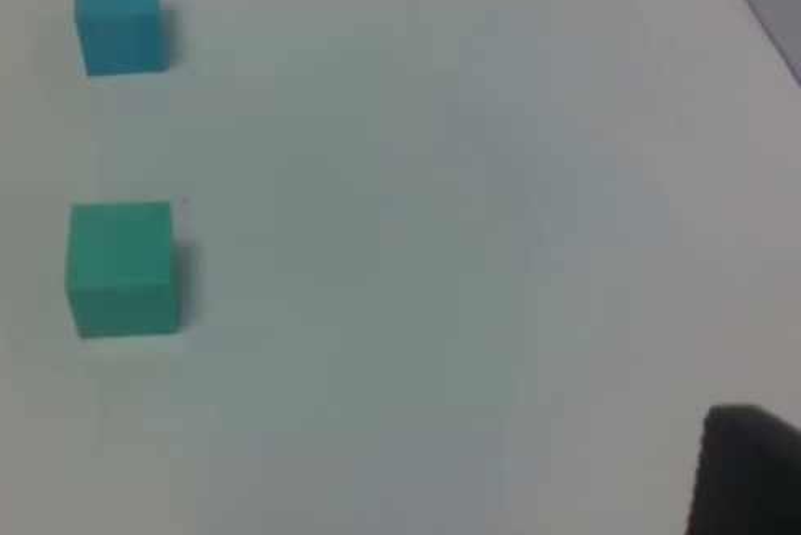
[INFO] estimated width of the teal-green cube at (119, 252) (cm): 4.1
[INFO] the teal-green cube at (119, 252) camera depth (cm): 38.8
